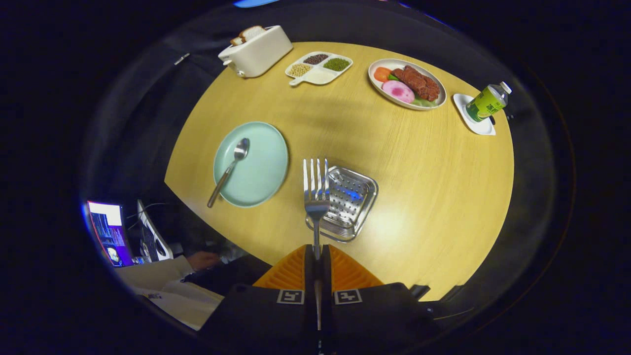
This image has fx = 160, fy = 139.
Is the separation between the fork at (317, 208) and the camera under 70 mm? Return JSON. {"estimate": false}
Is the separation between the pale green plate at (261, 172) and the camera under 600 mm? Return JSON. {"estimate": true}
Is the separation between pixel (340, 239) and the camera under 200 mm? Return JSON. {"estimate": false}
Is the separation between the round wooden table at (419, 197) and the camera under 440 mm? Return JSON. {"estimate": true}
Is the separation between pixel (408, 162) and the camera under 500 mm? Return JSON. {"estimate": true}
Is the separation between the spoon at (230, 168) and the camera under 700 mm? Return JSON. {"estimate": true}
